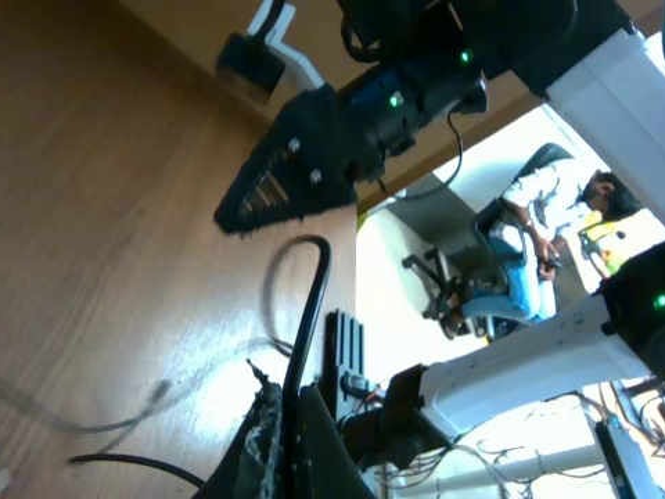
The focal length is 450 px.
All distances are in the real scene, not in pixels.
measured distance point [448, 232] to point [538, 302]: 80 cm
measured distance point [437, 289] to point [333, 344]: 233 cm
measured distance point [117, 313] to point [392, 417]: 31 cm
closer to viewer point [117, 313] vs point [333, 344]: point [117, 313]
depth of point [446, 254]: 299 cm
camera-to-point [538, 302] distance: 239 cm
